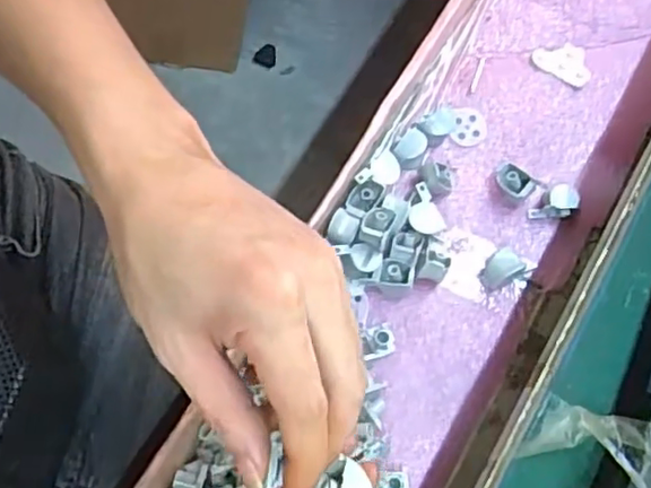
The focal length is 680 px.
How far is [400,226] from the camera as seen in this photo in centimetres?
45.5

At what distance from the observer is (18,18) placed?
11.87 inches

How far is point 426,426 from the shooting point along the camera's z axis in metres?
0.438

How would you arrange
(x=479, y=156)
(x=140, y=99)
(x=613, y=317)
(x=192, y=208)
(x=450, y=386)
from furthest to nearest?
(x=479, y=156), (x=450, y=386), (x=613, y=317), (x=140, y=99), (x=192, y=208)

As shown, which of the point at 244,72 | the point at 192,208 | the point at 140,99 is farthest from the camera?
the point at 244,72

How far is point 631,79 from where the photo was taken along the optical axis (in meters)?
0.514

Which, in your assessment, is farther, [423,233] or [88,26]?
[423,233]

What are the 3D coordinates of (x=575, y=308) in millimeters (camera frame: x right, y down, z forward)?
(137, 35, 373)

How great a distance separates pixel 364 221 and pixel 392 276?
4.0 cm

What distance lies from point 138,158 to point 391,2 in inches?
43.41

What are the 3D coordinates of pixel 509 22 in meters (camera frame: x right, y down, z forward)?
(0.142, -0.172, 0.530)

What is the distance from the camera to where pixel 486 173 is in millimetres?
493

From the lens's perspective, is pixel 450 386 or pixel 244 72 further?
pixel 244 72

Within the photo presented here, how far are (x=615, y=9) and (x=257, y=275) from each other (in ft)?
1.430

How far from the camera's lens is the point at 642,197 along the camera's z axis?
393 millimetres

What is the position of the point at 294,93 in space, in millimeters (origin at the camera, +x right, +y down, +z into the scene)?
(-55, -266, 1209)

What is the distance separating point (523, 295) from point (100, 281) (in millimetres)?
289

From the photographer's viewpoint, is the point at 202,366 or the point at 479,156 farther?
the point at 479,156

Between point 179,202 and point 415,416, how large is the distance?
244mm

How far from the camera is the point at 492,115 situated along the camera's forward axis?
0.502m

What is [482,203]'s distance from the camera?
48.6 centimetres

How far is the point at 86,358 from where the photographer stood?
47.0 centimetres

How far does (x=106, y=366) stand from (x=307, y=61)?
856mm
